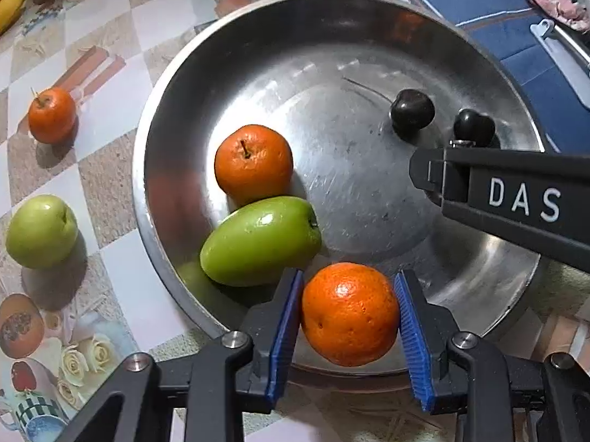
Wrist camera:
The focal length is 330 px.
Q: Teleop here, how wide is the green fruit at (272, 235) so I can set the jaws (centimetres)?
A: 3.5
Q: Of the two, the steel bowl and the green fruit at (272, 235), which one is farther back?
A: steel bowl
